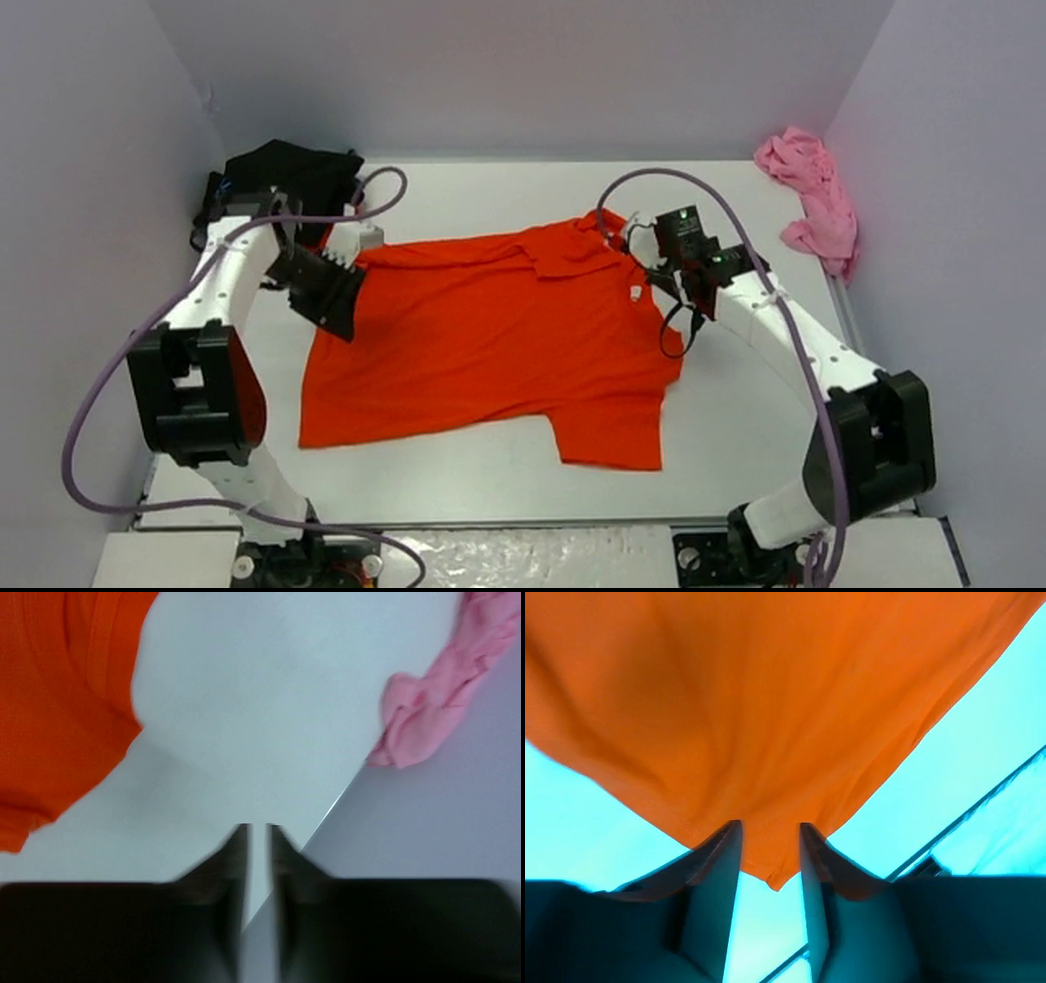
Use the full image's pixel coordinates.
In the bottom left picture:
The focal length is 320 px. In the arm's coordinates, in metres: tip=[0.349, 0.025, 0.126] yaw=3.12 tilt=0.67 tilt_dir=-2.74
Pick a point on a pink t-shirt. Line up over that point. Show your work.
Pink t-shirt: pixel (423, 706)
Going straight down, the gripper lands at: (157, 734)
Error right in the image ≈ 0.309 m
Error up in the image ≈ -0.037 m, ignoring height (the point only appears above the landing spot because of the viewpoint)
Image right, in the arm's axes = (cos(yaw), sin(yaw)) = (cos(3.12), sin(3.12)) = (-1.000, 0.022)
Image up, in the arm's axes = (-sin(yaw), cos(yaw)) = (-0.022, -1.000)
Move = error right · image right + error up · image up = 0.309 · (-1.000, 0.022) + (-0.037) · (-0.022, -1.000) = (-0.308, 0.044) m
Goal = tip + move = (0.349, 0.025) + (-0.308, 0.044) = (0.041, 0.069) m
Length of the move = √((-0.308)² + 0.044²) = 0.311 m
Lined up before the move (within 0.02 m)? 0.311 ≥ 0.02, so no
